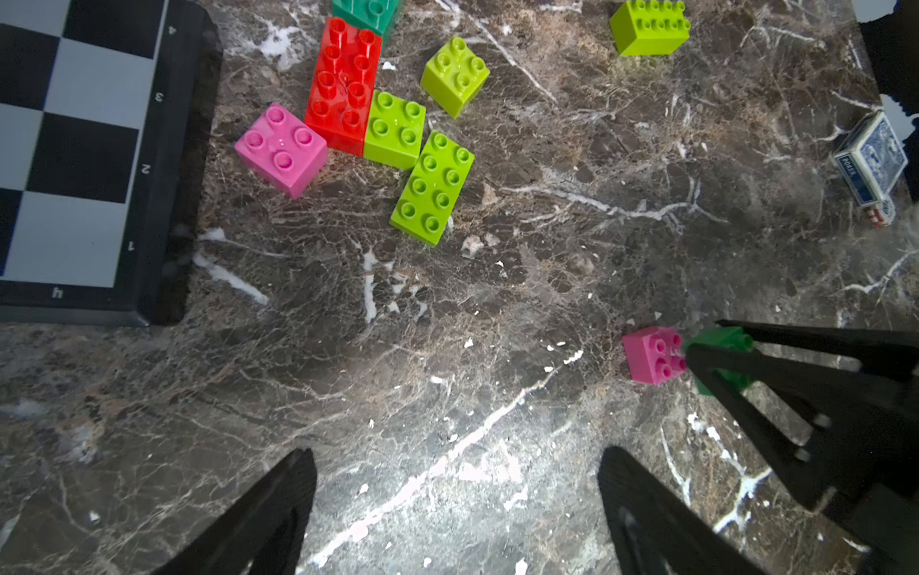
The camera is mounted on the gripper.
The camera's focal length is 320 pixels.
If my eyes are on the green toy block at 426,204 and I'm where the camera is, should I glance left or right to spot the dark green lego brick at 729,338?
Right.
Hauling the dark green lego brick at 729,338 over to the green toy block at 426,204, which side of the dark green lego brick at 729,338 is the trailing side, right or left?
Right.
